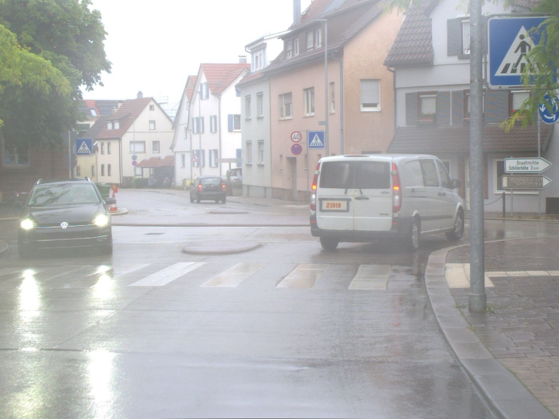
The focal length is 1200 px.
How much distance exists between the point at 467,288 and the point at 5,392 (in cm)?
869

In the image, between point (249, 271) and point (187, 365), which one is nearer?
point (187, 365)

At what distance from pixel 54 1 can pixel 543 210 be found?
18742mm

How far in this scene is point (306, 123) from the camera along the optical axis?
203 ft

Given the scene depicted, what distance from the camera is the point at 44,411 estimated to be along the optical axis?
7861 mm

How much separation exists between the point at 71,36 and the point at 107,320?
108ft

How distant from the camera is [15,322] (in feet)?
41.7

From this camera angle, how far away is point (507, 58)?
1309 centimetres

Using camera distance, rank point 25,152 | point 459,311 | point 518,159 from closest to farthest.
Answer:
point 459,311
point 518,159
point 25,152

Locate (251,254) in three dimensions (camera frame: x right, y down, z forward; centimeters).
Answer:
(-52, 82, 2201)

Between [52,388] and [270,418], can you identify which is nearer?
[270,418]

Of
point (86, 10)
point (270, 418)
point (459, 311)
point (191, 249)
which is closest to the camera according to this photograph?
point (270, 418)

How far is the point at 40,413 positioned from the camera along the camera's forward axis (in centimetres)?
770

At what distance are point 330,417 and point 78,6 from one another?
1495 inches

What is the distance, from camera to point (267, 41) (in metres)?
71.1

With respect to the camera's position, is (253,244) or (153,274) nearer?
(153,274)

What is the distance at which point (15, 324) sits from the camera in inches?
489

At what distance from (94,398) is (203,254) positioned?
44.3 ft

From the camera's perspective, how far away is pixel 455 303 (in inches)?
520

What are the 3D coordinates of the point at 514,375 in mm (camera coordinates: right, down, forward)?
(1768, 1244, 9070)

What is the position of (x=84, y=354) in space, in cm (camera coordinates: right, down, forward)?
(-170, 125, 1040)

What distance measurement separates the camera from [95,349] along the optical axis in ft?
35.2

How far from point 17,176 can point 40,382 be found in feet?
138
